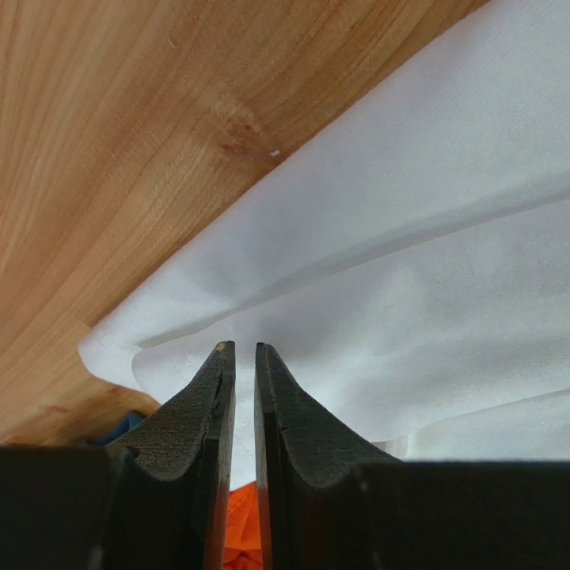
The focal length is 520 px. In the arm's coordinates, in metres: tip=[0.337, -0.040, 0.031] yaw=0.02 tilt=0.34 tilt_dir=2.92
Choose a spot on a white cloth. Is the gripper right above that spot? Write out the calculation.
White cloth: at (481, 258)
Spot straight below the gripper: (257, 326)
Gap right in the picture ≈ 0.052 m
Gap up in the picture ≈ 0.044 m
Picture right, in the arm's axes = (cos(yaw), sin(yaw)) = (cos(0.02), sin(0.02)) = (1.000, 0.020)
Picture up, in the arm's axes = (-sin(yaw), cos(yaw)) = (-0.020, 1.000)
Move = gap right × picture right + gap up × picture up = 0.052 × (1.000, 0.020) + 0.044 × (-0.020, 1.000) = (0.051, 0.045) m
New position = tip + move = (0.337, -0.040) + (0.051, 0.045) = (0.388, 0.005) m
Length of the move = √(0.051² + 0.045²) = 0.068 m
Lined up (within 0.02 m)? 0.068 ≥ 0.02, so no
